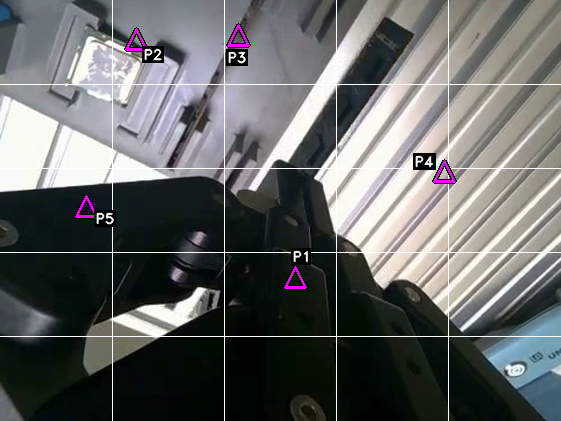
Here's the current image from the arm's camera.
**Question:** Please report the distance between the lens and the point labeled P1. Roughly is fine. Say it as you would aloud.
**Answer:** Nine centimetres

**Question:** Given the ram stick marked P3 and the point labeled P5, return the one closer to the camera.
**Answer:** The point labeled P5

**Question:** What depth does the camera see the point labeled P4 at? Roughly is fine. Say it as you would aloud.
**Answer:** Thirty-one centimetres

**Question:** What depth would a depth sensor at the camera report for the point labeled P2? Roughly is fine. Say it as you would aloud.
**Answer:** Twenty-six centimetres

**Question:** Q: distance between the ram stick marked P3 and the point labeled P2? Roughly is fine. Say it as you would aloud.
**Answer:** Six centimetres

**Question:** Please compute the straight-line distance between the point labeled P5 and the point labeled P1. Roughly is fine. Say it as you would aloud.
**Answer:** Four centimetres

